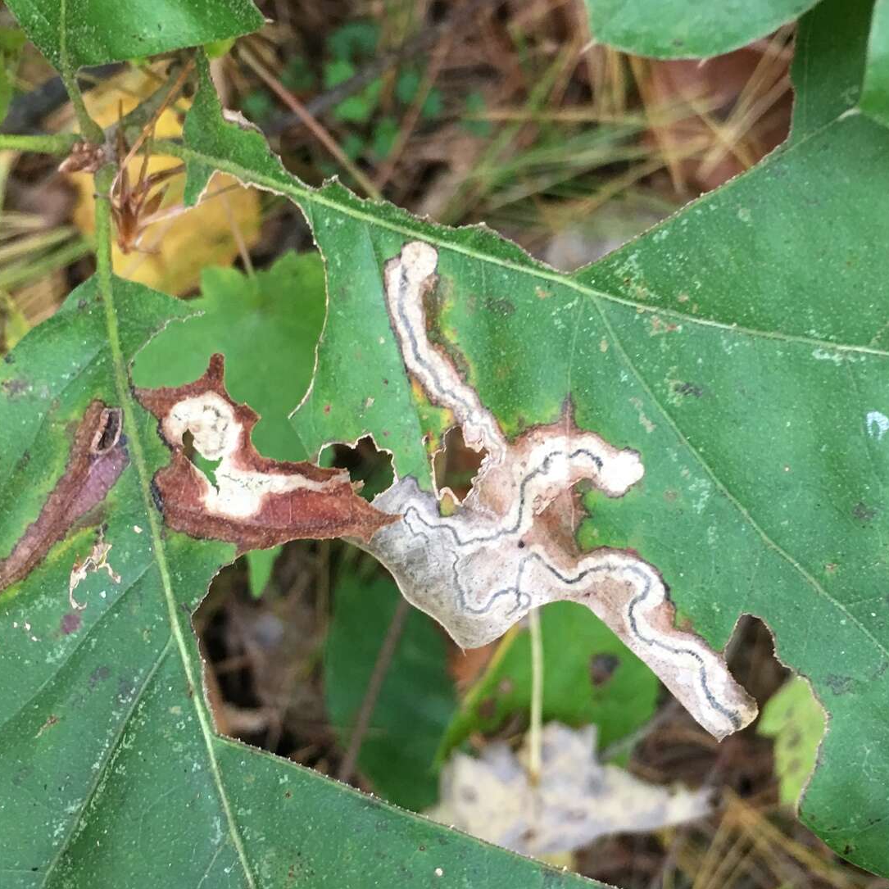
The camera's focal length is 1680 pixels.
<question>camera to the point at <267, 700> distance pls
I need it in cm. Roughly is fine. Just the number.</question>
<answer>27</answer>
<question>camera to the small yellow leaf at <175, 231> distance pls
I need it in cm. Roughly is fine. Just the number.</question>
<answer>25</answer>
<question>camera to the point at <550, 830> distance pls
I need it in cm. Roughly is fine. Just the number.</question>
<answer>25</answer>
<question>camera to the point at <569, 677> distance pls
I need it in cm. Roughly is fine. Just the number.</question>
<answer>24</answer>
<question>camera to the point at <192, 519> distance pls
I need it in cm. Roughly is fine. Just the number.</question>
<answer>19</answer>
